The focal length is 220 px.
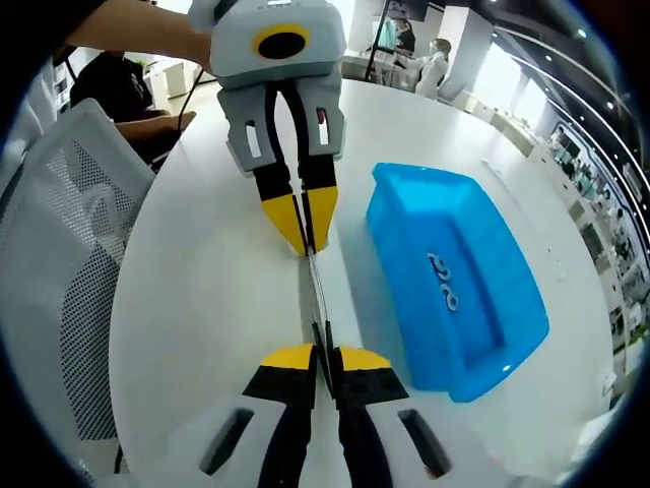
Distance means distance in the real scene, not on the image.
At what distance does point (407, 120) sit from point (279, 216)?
0.40m

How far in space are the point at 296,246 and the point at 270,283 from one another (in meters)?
0.03

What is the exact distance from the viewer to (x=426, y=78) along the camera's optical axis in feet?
4.28

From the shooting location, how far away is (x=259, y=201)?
0.18 meters

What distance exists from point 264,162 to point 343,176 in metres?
0.12

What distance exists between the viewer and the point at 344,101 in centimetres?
38.4

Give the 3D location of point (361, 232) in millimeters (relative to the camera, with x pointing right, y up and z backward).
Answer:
(29, 14, -181)

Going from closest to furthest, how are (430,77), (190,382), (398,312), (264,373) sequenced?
(264,373) < (190,382) < (398,312) < (430,77)

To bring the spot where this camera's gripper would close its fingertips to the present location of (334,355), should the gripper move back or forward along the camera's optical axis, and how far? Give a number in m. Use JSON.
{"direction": "back", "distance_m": 0.019}

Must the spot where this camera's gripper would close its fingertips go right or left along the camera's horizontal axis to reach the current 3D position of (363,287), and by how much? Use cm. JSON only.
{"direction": "right", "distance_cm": 2.2}

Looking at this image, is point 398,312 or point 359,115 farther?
point 359,115

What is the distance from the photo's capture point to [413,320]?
0.12 m

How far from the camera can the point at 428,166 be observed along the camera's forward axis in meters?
0.27

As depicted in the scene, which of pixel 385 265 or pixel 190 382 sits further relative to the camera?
pixel 385 265

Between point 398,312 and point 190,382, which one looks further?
point 398,312

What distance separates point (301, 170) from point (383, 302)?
4.22 inches

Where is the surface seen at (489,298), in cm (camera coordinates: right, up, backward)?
(15.3, -4.7, -15.7)

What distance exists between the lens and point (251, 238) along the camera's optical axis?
0.16 metres

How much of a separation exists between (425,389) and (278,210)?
150 mm

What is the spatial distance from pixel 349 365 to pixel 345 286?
0.228ft

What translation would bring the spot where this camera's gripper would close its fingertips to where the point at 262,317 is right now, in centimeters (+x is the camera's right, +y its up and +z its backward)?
(-4.6, 1.7, -0.5)

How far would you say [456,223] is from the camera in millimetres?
201

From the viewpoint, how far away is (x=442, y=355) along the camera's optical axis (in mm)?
95

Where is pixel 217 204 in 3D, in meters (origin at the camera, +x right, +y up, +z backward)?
(-0.101, 0.040, -0.177)

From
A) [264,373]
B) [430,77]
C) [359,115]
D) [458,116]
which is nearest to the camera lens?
[264,373]

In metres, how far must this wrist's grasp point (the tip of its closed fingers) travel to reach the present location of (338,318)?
0.02

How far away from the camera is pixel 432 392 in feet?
0.37
